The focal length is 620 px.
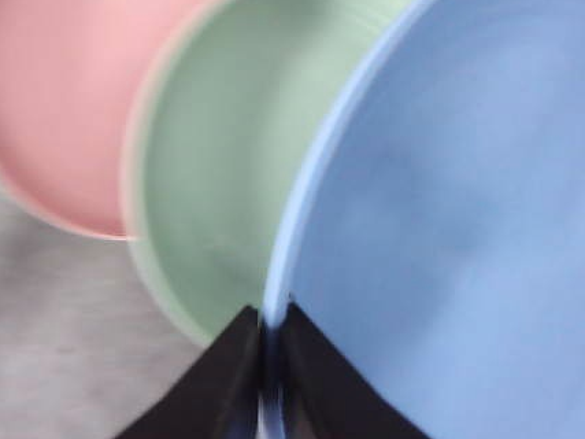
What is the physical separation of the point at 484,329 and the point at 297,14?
167mm

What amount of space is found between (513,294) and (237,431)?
0.417ft

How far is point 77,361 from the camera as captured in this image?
43.8cm

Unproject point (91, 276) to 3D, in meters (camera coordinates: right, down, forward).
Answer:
(-0.148, 0.042, 0.452)

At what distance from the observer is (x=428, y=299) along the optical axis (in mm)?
178

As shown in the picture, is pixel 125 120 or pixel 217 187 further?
pixel 125 120

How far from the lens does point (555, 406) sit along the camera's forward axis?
20.6 cm

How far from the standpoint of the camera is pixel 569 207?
0.199m

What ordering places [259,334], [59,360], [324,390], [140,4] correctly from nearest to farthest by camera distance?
[324,390] < [259,334] < [140,4] < [59,360]

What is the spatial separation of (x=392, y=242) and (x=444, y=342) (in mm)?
37

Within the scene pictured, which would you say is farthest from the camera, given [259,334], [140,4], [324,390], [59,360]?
[59,360]

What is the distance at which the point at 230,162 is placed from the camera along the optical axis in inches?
11.65

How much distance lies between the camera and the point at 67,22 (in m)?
0.355

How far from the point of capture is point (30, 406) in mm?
443

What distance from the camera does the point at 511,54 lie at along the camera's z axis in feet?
0.553

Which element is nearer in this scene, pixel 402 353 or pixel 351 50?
pixel 402 353

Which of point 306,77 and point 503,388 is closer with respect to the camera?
point 503,388

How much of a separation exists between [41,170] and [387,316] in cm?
25.4

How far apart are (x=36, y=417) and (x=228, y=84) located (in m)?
0.296

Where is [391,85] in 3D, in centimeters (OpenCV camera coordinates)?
(2.4, -3.2, 14.9)

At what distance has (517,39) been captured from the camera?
0.167 m

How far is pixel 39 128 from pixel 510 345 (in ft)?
0.922

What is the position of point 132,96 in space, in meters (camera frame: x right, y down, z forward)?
(-0.101, -0.077, 0.381)
